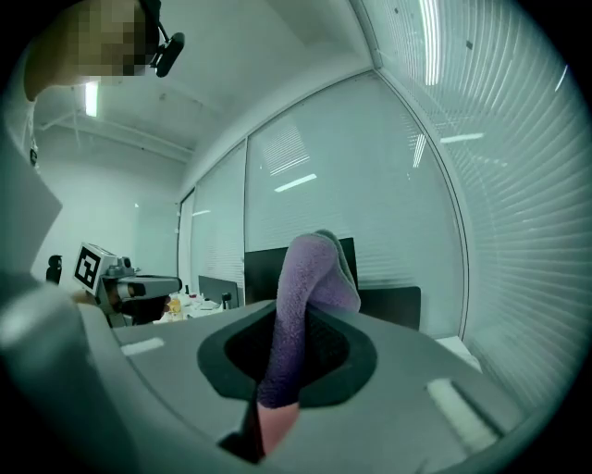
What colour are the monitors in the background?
The monitors are black.
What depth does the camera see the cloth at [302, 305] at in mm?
93 mm
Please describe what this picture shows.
A fisheye view from a gripper shows a purple and pink cloth held upright in front of the camera, with monitors, glass partitions, a person with a blurred face and a device bearing a square black-and-white marker in the room around it.
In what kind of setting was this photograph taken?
An indoor office with glass partitions.
